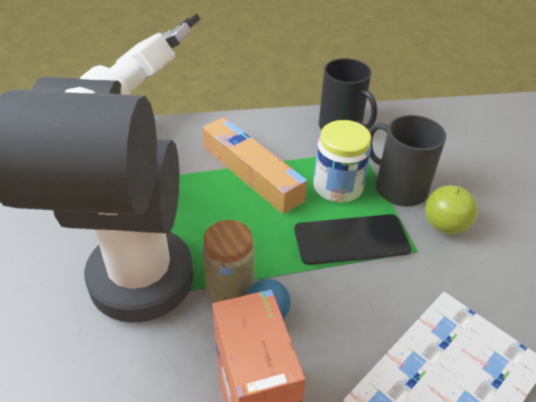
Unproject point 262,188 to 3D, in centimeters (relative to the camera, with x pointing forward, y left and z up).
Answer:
(81.9, 0.8, 2.0)

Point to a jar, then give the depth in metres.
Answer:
(228, 260), 0.622 metres

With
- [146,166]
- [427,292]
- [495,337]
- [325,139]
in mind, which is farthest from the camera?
[325,139]

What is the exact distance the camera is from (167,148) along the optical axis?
1.869 feet

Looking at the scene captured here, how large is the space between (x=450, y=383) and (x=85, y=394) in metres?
0.41

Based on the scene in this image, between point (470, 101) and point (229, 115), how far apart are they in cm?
45.6

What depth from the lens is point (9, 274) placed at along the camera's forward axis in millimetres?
720

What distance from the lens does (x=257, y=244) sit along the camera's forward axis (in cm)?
76.5

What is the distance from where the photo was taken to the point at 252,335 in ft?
1.59

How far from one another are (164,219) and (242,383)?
0.20m

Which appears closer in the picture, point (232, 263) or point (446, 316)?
point (232, 263)

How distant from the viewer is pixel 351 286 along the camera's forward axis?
719 mm

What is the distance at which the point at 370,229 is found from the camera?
2.557 feet

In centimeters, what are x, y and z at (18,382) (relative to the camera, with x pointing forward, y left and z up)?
(61.4, 28.1, -20.4)

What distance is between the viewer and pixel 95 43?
2626 mm

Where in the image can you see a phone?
[351,239]

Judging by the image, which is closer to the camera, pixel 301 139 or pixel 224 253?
pixel 224 253

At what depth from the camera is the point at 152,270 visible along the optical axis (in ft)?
2.15

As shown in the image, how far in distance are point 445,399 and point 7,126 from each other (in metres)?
0.52
